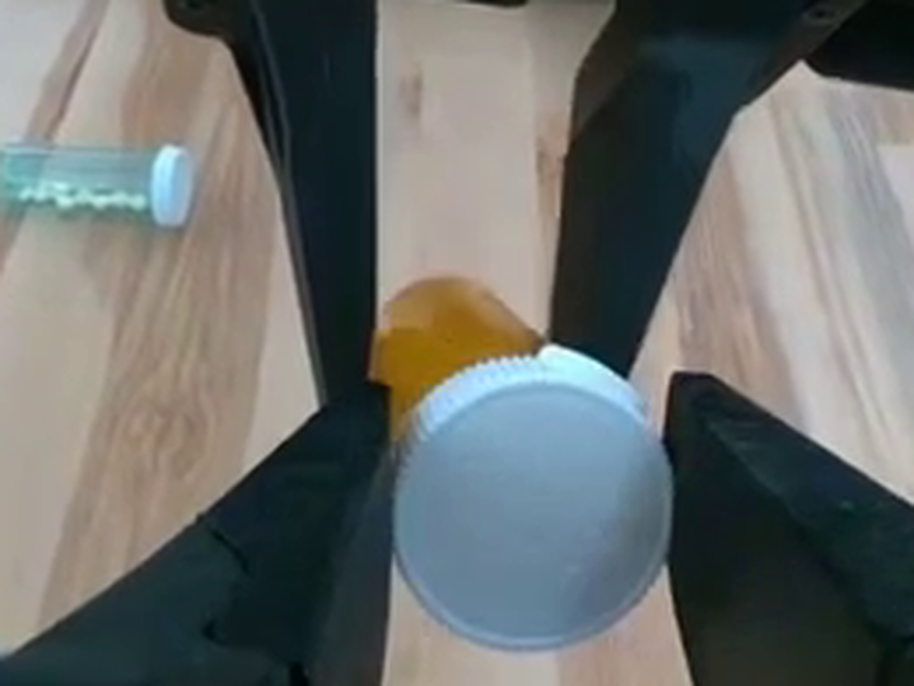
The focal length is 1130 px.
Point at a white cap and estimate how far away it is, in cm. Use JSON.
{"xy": [537, 474], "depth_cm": 9.9}
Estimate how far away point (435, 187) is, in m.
0.41
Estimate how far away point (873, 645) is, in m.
0.06
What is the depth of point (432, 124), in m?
0.43
